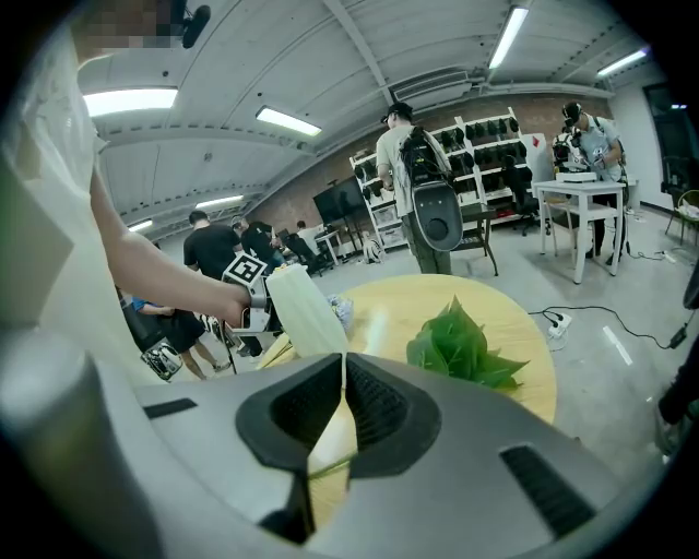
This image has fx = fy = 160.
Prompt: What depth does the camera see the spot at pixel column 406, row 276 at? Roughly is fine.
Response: 52 centimeters

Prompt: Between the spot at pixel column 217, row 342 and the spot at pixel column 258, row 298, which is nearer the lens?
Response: the spot at pixel column 258, row 298

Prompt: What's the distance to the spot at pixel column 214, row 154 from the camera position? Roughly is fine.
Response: 190 centimeters

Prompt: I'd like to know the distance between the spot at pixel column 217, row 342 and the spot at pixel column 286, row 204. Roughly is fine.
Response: 377 centimeters

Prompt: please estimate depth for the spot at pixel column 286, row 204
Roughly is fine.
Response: 432 centimeters

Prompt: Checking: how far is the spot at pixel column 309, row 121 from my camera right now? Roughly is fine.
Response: 228 centimeters

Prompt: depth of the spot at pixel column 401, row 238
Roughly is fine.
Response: 300 centimeters

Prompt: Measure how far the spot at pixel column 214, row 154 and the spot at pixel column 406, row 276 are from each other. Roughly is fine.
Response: 338 centimeters

